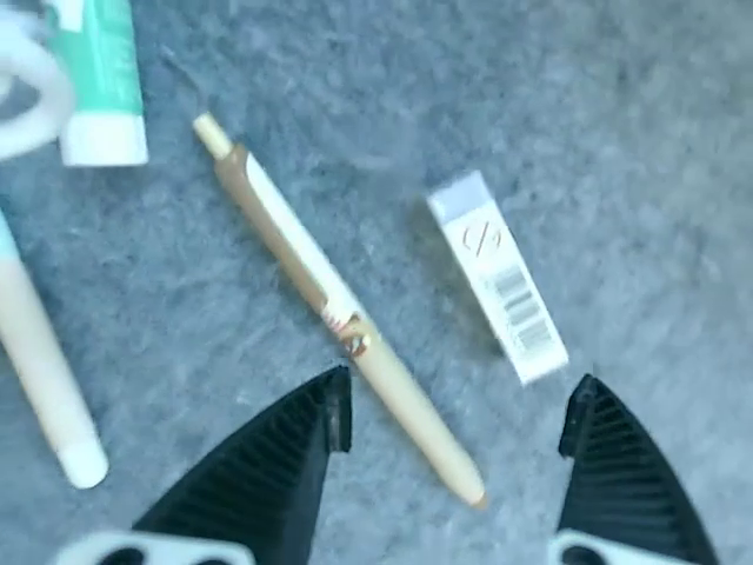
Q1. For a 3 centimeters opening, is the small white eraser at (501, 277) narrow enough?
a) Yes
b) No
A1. a) Yes

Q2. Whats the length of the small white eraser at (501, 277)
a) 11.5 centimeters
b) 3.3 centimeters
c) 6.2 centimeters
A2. c) 6.2 centimeters

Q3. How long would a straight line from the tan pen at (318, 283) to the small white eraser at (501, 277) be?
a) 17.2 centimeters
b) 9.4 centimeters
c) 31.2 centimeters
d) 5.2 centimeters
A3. d) 5.2 centimeters

